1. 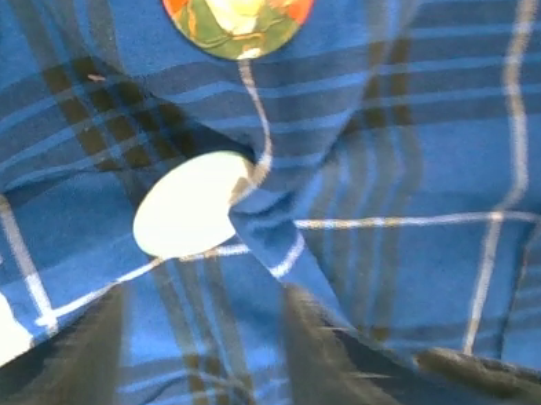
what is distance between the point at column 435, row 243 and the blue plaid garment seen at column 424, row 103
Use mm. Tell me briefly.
Estimated: 52 millimetres.

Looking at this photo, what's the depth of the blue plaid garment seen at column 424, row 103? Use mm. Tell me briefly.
The depth is 181 millimetres.

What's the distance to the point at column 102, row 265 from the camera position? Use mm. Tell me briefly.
The point at column 102, row 265 sits about 166 millimetres away.

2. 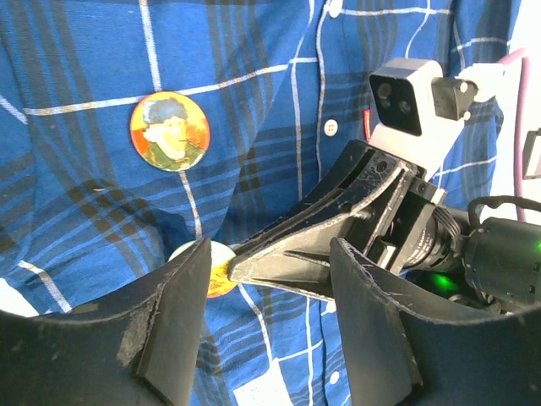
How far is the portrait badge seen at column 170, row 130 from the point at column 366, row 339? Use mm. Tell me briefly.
It comes to 144 millimetres.

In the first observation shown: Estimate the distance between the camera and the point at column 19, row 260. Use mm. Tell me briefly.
That's 155 millimetres.

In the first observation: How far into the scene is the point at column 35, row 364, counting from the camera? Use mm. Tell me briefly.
Around 85 millimetres.

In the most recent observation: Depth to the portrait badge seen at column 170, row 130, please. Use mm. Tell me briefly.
180 millimetres from the camera.

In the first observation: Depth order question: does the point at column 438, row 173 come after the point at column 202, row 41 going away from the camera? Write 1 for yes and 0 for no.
1

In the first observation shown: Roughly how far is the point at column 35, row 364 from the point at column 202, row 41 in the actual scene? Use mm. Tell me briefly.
Approximately 100 millimetres.

